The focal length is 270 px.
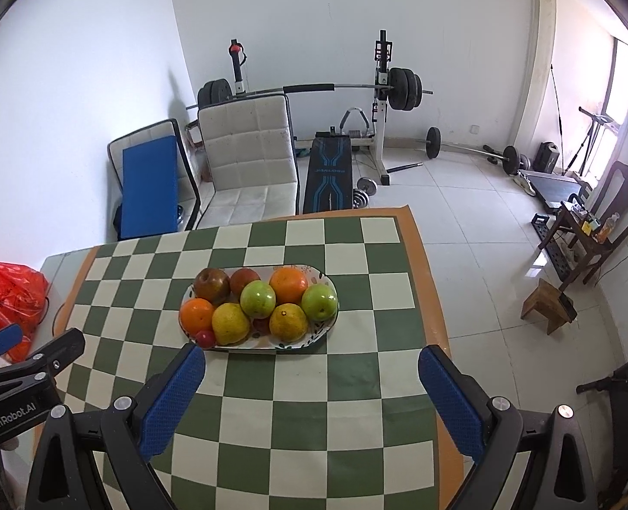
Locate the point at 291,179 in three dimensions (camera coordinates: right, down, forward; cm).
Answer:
(-9.8, -33.6, 114.7)

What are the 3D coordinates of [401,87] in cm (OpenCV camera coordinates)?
(55.9, -108.3, 140.6)

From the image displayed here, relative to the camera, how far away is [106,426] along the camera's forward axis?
0.155 ft

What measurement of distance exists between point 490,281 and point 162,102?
230.8 cm

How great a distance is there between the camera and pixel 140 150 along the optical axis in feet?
3.028

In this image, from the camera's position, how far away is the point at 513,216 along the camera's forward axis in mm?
1600

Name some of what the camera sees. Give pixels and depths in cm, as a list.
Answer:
- plate (326, 328): 38.9 cm

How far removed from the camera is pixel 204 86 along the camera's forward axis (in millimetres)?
1410

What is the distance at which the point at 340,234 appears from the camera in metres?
0.541

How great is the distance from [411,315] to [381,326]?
5.6 cm

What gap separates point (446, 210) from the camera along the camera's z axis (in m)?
1.636

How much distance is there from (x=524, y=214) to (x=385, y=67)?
59.37 inches

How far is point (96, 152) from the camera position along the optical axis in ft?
2.799

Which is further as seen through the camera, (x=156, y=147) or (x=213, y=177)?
(x=213, y=177)

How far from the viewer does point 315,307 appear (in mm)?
375

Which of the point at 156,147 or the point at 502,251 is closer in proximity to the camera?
the point at 156,147

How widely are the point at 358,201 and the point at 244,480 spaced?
59.45 inches
